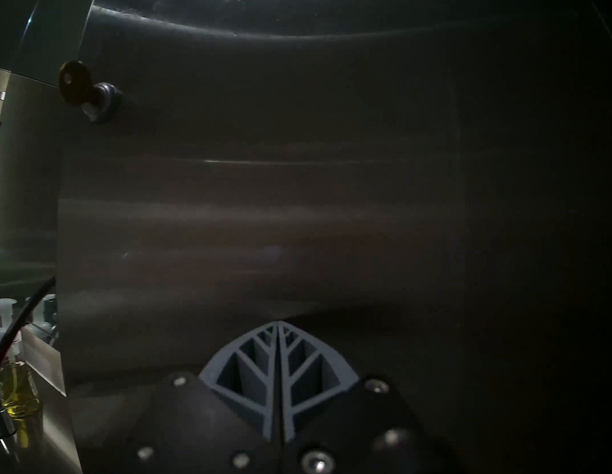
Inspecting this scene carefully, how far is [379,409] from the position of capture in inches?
2.61

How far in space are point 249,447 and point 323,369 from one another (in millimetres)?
43

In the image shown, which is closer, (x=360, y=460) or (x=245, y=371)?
(x=360, y=460)

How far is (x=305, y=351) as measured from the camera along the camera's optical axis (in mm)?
104

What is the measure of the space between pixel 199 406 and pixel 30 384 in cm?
56.4

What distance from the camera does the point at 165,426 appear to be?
58 mm

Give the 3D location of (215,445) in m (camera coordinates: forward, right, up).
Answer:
(0.054, -0.020, -0.047)

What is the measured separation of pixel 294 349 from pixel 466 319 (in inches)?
4.37

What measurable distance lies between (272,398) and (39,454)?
0.513 m

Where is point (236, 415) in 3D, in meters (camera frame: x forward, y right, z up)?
(0.063, -0.017, -0.045)

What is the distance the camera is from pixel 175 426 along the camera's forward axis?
58 millimetres

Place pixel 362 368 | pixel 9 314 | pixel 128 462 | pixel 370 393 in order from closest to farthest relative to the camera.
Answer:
pixel 128 462 → pixel 370 393 → pixel 362 368 → pixel 9 314

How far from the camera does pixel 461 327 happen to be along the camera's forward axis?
0.155 m

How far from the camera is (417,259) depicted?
16.0 cm

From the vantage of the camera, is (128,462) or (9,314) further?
(9,314)

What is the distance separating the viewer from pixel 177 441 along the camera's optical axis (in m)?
0.054

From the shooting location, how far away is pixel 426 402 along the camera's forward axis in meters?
0.153
